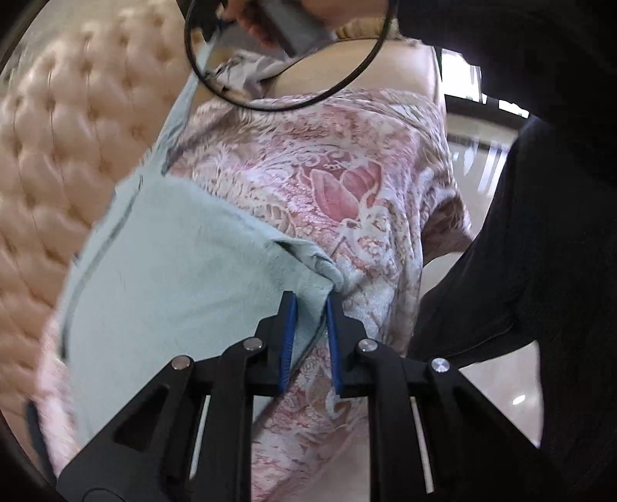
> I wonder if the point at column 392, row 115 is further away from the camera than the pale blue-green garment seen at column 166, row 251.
Yes.
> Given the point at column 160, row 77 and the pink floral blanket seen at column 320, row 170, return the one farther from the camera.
The point at column 160, row 77.
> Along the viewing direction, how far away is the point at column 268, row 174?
About 179 millimetres.
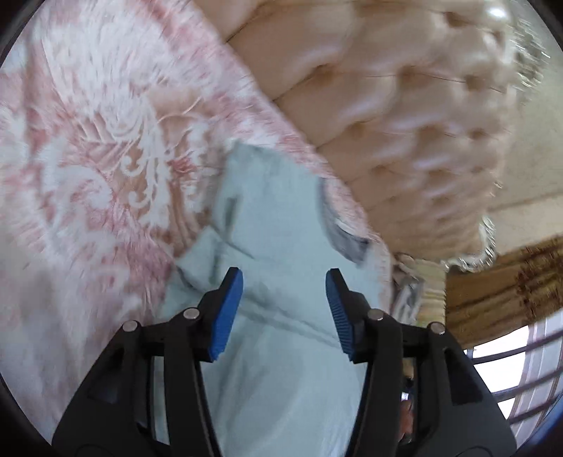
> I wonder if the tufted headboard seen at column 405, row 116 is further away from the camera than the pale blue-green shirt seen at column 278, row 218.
Yes.
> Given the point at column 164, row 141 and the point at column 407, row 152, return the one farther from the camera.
The point at column 407, row 152.
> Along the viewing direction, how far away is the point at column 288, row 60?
About 253 millimetres.
